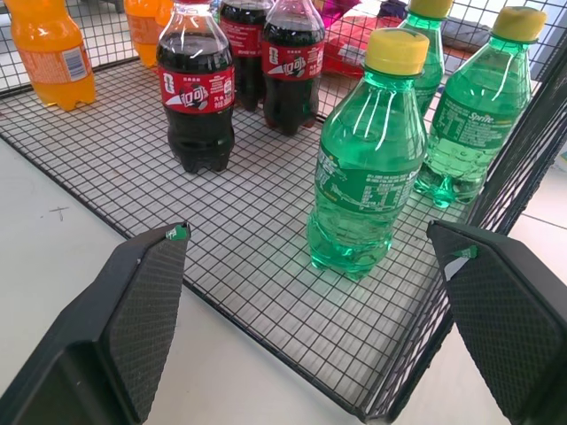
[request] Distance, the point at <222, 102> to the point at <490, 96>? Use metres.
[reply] 0.209 metres or so.
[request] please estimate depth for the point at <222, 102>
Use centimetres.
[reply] That's 29.6 centimetres.
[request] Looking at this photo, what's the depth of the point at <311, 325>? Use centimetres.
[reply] 23.7 centimetres or so.
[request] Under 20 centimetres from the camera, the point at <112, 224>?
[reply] nope
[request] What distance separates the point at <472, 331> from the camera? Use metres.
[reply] I'd estimate 0.081 metres.
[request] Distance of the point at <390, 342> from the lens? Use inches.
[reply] Its depth is about 9.1 inches.
